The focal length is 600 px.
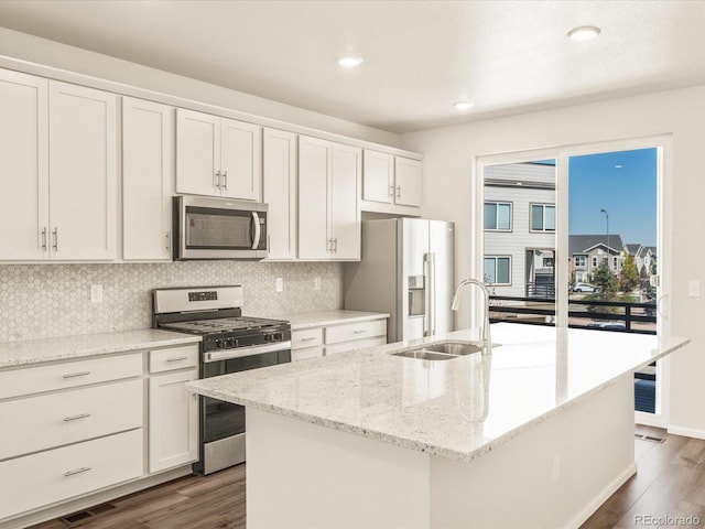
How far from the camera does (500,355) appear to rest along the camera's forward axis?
2.88 m

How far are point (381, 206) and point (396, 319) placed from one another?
1.05m

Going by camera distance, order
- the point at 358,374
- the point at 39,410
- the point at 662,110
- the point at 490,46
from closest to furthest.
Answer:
the point at 358,374
the point at 39,410
the point at 490,46
the point at 662,110

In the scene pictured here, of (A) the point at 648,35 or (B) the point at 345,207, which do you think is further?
(B) the point at 345,207

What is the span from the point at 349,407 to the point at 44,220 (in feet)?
6.89

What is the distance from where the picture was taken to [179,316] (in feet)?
13.1

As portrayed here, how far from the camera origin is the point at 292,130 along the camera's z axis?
4465 millimetres

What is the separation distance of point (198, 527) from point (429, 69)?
120 inches

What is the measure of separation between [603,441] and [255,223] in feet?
8.28

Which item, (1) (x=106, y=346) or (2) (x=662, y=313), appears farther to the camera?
(2) (x=662, y=313)

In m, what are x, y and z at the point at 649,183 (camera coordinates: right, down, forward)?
(2.32, -0.63, 4.66)

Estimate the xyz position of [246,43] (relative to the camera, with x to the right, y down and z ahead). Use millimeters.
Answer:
(-621, -1291, 3479)

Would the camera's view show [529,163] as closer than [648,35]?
No

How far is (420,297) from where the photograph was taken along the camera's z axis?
5.16 m

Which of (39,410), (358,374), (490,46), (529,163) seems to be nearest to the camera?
(358,374)

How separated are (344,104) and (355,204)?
0.83 m

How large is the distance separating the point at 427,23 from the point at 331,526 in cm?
250

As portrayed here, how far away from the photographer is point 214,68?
396cm

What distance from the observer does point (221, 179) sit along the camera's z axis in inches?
156

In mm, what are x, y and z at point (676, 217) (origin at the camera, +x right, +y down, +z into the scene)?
(2425, -350, 4449)

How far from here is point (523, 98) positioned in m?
4.68

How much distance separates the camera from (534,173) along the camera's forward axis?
5301mm

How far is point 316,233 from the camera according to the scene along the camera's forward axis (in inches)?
185
